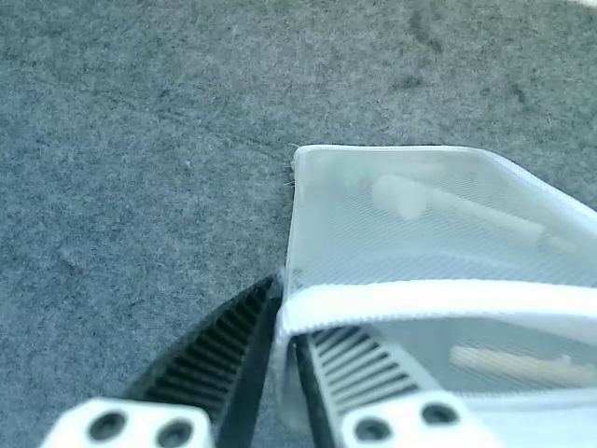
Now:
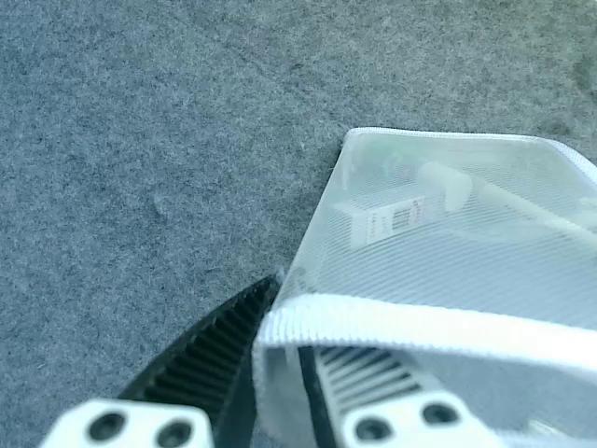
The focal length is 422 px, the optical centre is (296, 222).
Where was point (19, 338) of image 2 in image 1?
out of view
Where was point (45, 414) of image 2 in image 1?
out of view
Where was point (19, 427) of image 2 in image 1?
out of view
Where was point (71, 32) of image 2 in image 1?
out of view
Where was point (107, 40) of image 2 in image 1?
out of view
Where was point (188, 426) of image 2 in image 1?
on the gripper
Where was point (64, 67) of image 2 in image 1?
out of view
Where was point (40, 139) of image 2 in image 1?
out of view
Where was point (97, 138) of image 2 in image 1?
out of view
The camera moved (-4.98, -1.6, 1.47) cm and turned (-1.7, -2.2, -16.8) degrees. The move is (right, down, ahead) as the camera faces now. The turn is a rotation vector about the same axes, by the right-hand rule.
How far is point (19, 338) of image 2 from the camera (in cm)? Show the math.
Same point in image 1: out of view, so can't triangulate
Depth by eye ≈ 26.4 cm
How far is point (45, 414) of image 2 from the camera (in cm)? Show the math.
Same point in image 1: out of view, so can't triangulate
Depth by eye ≈ 25.7 cm
